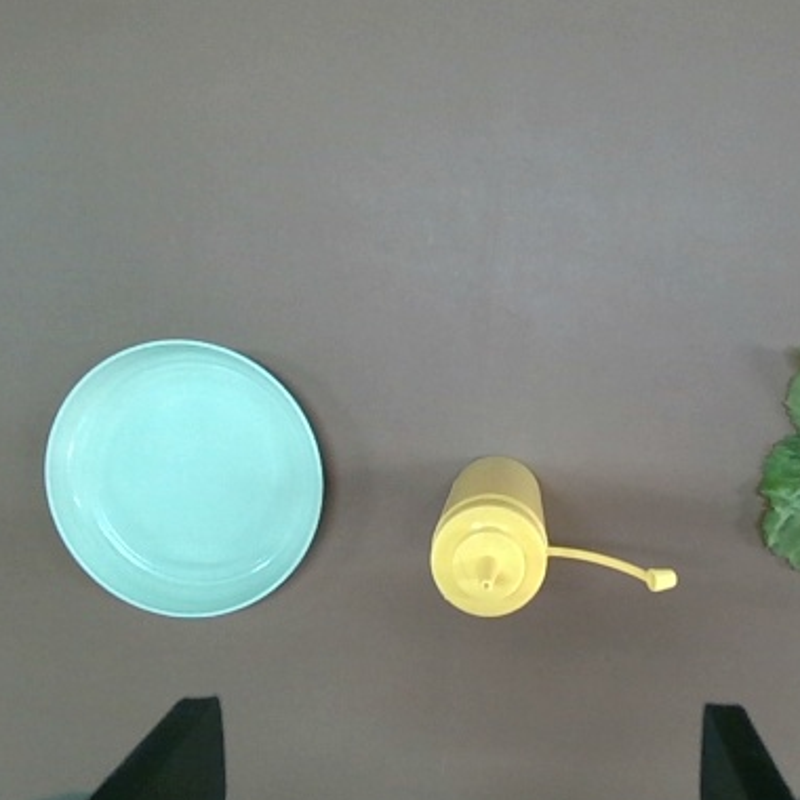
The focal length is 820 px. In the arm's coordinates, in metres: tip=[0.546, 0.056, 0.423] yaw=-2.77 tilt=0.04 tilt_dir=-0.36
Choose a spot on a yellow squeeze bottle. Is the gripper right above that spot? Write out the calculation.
Yellow squeeze bottle: pixel (489, 544)
Going straight down, the gripper lands at: (523, 457)
Error right in the picture: about -0.014 m
Error up in the picture: about -0.024 m
Picture right, in the arm's axes = (cos(yaw), sin(yaw)) = (cos(-2.77), sin(-2.77)) = (-0.932, -0.363)
Picture up, in the arm's axes = (-sin(yaw), cos(yaw)) = (0.363, -0.932)
Move = error right * picture right + error up * picture up = -0.014 * (-0.932, -0.363) + (-0.024) * (0.363, -0.932) = (0.004, 0.027) m
Target = tip + move = (0.546, 0.056) + (0.004, 0.027) = (0.550, 0.083) m
Length of the move = sqrt(0.004^2 + 0.027^2) = 0.027 m
Lined up (within 0.02 m)? 0.027 >= 0.02, so no
